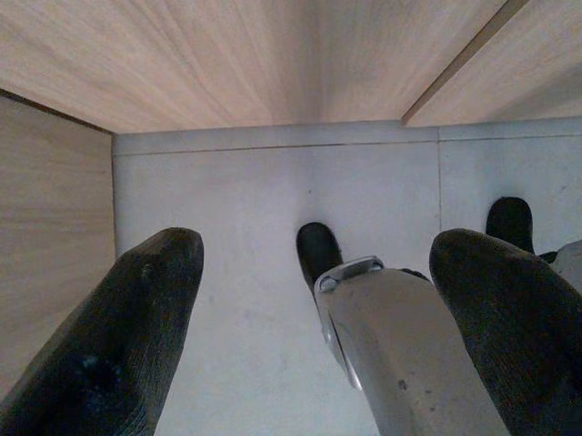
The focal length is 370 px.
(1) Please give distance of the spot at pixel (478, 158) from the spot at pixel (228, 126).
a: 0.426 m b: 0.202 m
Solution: a
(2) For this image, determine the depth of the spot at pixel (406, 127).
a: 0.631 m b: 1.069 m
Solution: a
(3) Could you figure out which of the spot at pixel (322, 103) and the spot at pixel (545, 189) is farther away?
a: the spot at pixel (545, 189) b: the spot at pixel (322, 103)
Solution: a
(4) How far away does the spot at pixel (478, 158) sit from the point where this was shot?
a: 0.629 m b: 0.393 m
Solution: a
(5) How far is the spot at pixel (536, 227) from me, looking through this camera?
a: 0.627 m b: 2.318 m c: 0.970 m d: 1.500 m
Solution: a
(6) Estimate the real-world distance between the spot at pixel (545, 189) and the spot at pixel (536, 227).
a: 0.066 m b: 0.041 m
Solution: a
